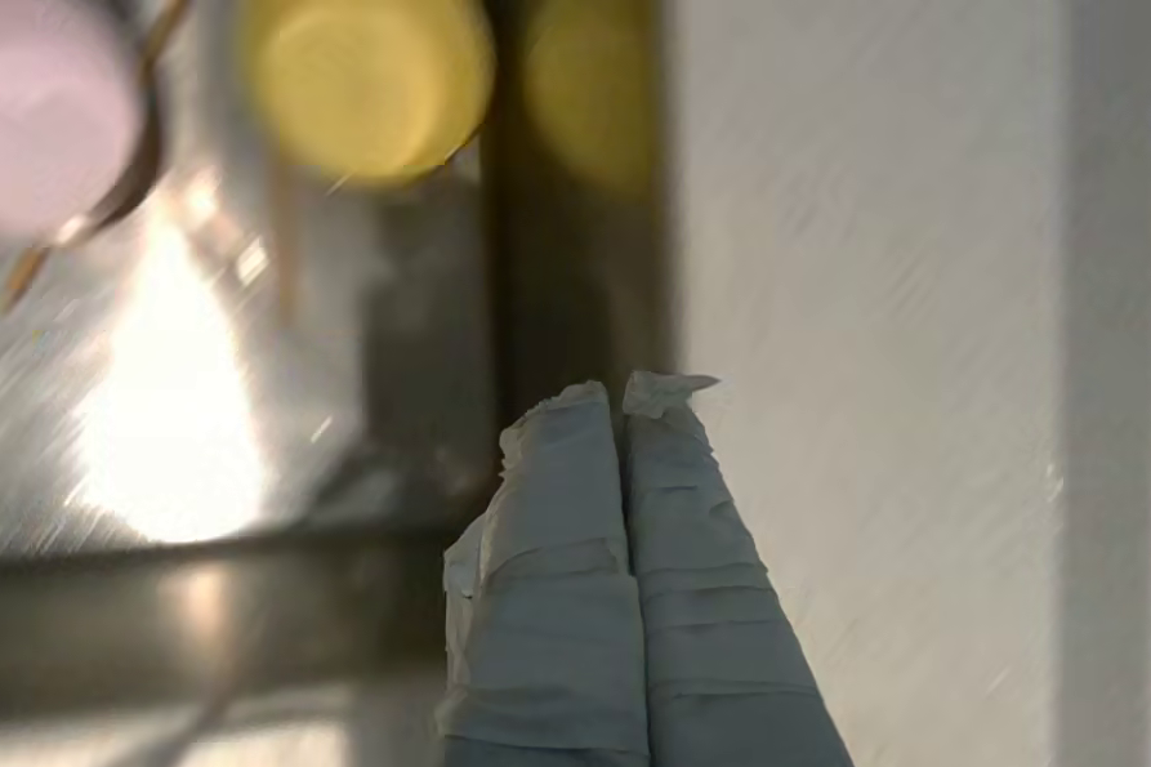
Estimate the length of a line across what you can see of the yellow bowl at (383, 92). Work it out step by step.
Actual size ≈ 12.8 cm
Endpoints: (246, 92), (490, 92)
Size in the image = 490 - 246 = 244 px
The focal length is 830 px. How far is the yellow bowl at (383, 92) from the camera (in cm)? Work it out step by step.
Depth = focal length * actual size / size in the image = 830 * 12.8 / 244 = 43.5 cm
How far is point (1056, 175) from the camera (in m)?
0.317
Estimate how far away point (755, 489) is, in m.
0.293
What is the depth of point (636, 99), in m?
0.283
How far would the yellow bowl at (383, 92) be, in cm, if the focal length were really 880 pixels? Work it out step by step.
Depth = focal length * actual size / size in the image = 880 * 12.8 / 244 = 46.2 cm
